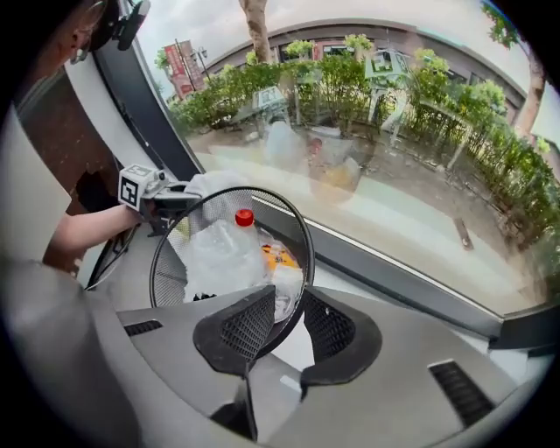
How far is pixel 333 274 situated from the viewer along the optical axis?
31.7cm

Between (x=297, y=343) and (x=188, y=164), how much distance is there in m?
0.76

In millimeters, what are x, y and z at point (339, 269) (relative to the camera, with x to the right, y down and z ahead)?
(142, 121, 315)

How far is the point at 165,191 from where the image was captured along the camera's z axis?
0.21 metres

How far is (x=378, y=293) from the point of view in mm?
265

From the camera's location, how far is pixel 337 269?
31.5 cm

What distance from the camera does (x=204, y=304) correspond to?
0.06 meters

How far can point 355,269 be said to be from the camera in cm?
26.9

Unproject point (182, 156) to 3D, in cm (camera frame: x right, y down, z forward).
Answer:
(-44.3, -29.2, 45.8)

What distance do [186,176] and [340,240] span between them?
68.6cm

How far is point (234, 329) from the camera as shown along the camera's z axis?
60 mm

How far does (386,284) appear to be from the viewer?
0.24 m

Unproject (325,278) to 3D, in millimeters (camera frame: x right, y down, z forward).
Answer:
(105, 142, 314)

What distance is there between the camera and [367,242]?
11.52 inches
